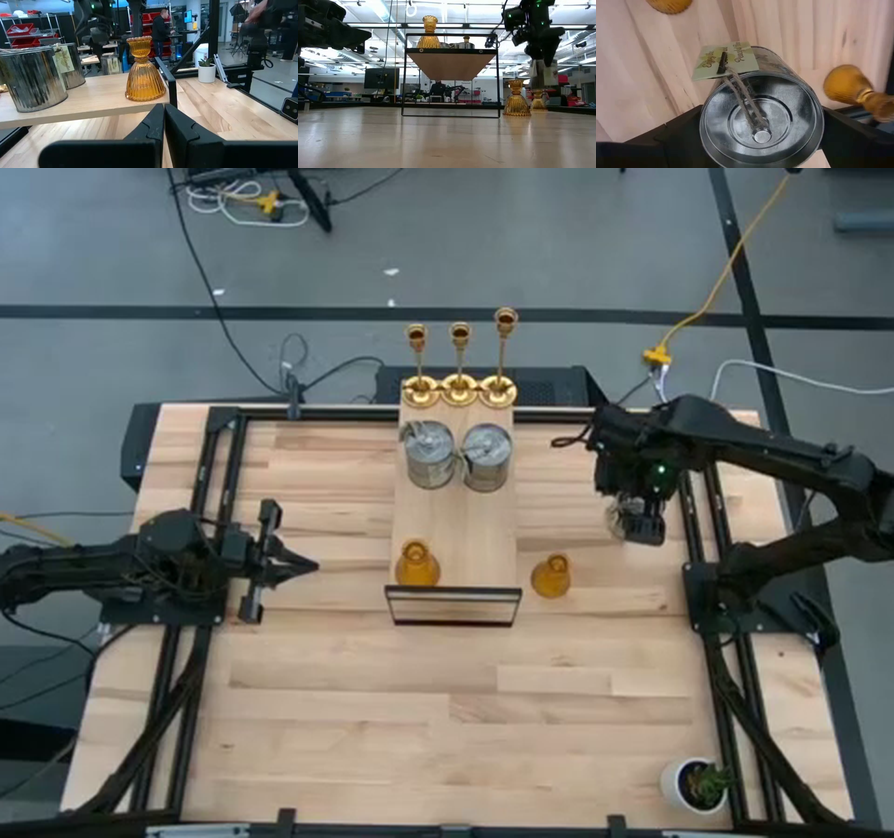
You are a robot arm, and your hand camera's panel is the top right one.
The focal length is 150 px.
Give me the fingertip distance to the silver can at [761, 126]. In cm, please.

2cm

